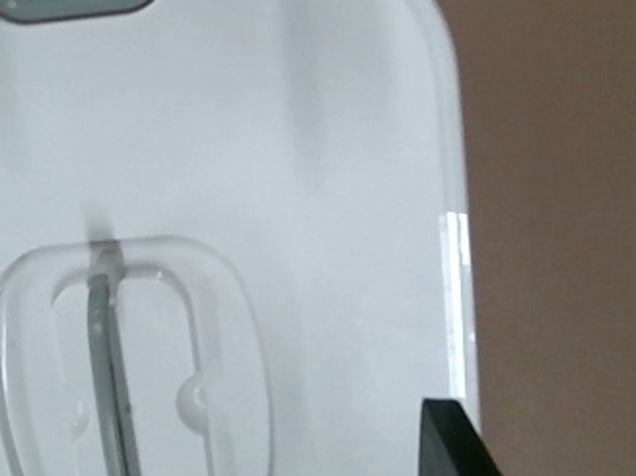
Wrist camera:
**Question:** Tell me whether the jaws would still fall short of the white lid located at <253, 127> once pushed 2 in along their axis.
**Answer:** yep

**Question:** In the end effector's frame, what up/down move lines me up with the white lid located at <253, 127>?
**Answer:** 2.5 in up

